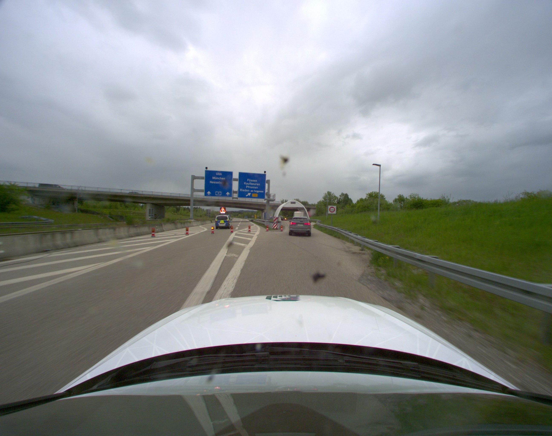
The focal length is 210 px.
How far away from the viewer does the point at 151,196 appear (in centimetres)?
6148

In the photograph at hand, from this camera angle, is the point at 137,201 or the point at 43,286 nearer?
the point at 43,286

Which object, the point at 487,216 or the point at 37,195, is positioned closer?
the point at 487,216

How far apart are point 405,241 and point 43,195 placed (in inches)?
3054

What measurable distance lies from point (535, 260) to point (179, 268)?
34.0ft

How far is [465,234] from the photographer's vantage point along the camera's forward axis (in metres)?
9.91

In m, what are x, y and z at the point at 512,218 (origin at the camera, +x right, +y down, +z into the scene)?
(11.77, 0.08, 10.47)

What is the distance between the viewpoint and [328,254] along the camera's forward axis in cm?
848

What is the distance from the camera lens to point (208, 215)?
59.3m

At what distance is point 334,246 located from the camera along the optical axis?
11833 mm

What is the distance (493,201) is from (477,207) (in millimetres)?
2612

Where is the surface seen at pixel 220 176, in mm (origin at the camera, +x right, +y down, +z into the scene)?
(-11377, -7579, 39386)

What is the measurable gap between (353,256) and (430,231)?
6878 mm

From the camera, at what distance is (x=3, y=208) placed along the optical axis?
35.1 meters

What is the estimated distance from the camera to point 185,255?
852 centimetres

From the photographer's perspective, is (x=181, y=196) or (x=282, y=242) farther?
(x=181, y=196)

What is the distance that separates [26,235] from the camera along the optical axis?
866 centimetres

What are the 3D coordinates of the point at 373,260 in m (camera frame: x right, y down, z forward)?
(3.27, 1.51, 7.20)

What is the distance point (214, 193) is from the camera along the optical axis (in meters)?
39.2

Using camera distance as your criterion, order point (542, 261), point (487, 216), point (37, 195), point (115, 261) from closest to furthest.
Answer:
point (542, 261) < point (115, 261) < point (487, 216) < point (37, 195)

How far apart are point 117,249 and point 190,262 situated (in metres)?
5.81

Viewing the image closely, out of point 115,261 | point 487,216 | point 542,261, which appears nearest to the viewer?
point 542,261

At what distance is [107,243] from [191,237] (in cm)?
541
